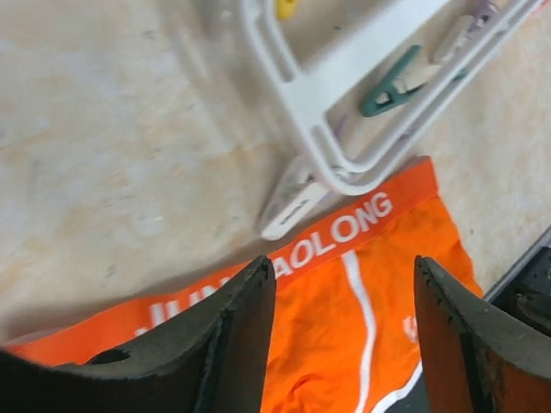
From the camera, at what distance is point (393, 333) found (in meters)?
0.367

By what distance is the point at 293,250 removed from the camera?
29.8cm

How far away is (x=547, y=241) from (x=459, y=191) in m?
0.223

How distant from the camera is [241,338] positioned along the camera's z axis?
0.103 m

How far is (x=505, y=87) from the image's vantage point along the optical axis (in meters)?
0.431

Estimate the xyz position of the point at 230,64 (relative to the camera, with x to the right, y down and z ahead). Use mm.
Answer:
(-24, -77, 261)

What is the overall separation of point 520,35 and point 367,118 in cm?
22.9

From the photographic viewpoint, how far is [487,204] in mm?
448

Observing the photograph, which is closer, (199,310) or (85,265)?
(199,310)

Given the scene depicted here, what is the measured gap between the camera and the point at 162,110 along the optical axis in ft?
0.802

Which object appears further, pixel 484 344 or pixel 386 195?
pixel 386 195

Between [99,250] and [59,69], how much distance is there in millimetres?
84

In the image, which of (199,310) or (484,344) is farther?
(199,310)

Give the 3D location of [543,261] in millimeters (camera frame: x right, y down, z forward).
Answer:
(329, 68, 534)

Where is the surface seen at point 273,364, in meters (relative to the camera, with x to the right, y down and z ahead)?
(0.000, 0.098, 0.293)

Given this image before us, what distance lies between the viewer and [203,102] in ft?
0.842

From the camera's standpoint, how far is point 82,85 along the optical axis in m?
0.223

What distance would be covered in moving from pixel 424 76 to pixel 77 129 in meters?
0.253

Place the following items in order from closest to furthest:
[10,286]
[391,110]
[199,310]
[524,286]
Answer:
[199,310] → [10,286] → [391,110] → [524,286]

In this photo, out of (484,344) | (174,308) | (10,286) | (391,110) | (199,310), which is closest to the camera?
(484,344)

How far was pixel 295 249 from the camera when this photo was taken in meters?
0.299

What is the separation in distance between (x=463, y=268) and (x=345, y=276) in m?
0.139

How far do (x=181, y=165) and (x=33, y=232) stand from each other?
74 millimetres
